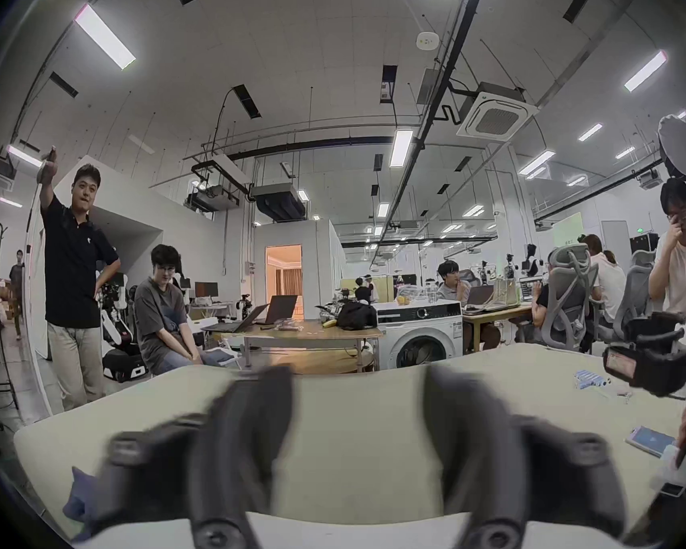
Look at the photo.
Looking at this photo, what's the depth of the surface at (505, 359)?

Estimated at 0.89 m.

The surface at (293, 261) is how far from the camera?

Estimated at 6.69 m.

Compute the depth of the surface at (217, 136) in camera coordinates.

4.99 m or so.

Tell me how far into the scene the surface at (254, 237) sits, measured from the camera.

It's 6.52 m away.

Given the surface at (241, 329) and the surface at (446, 281), return the one farther from the camera.

The surface at (446, 281), it's more distant.

How far away does the surface at (391, 236) sit from the point where this was shot?

Looks like 9.07 m.

